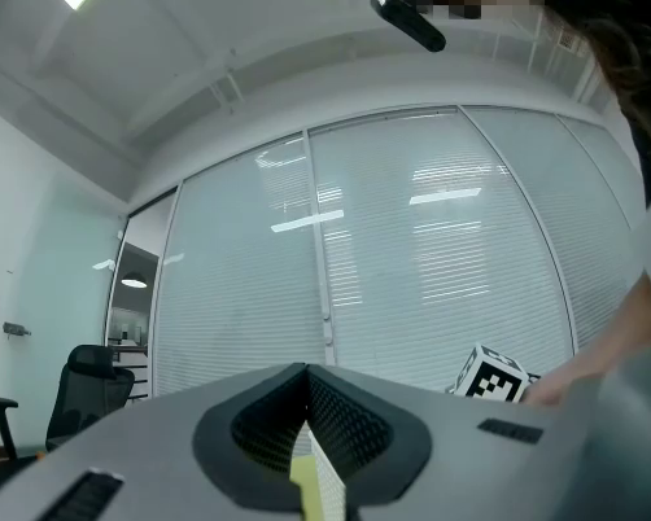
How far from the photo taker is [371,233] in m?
0.86

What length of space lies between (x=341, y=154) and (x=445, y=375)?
1177 mm

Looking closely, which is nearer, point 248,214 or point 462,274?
point 462,274

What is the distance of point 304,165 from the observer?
1078 mm

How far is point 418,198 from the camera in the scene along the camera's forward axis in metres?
0.87

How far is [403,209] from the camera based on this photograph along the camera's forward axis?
870 millimetres

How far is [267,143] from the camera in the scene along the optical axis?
1.22 meters

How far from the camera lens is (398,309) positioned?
726 mm

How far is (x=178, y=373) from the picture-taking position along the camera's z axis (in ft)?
2.56

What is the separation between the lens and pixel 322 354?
704mm

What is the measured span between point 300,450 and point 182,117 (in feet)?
10.29

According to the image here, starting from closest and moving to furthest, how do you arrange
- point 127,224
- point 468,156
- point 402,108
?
point 468,156 → point 402,108 → point 127,224

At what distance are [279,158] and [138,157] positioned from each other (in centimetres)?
211.9

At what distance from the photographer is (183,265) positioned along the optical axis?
39.97 inches

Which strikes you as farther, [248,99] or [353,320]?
[248,99]

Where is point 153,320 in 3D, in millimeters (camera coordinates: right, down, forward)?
(-1071, 372, 922)

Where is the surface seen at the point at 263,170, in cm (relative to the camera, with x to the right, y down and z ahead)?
(-37.7, -57.4, 113.6)

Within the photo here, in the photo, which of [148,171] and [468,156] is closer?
[468,156]

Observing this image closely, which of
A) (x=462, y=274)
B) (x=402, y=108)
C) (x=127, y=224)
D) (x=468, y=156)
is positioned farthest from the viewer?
(x=127, y=224)

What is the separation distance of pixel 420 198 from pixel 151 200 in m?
2.15

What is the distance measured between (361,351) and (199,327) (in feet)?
2.64

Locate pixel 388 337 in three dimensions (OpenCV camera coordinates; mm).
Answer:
(242, 289, 697)

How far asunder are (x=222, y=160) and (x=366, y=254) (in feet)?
4.16
